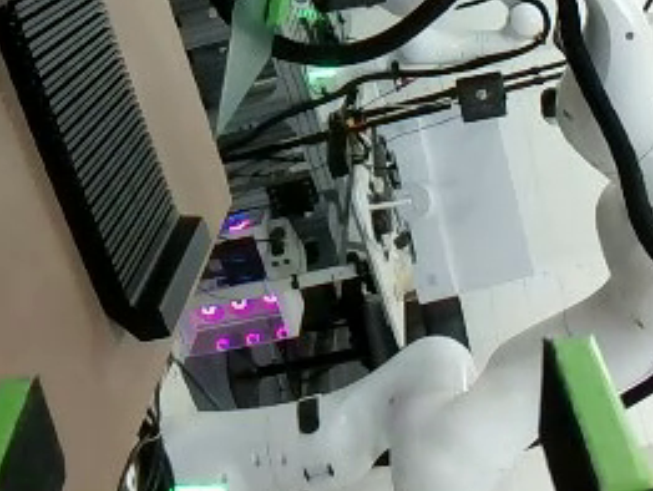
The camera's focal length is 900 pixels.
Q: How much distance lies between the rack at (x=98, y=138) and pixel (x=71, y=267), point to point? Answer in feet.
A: 0.4 ft
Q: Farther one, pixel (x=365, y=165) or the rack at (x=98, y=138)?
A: pixel (x=365, y=165)
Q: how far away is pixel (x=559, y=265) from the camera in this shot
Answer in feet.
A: 14.2 ft
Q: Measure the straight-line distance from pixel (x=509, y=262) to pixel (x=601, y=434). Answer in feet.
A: 8.6 ft
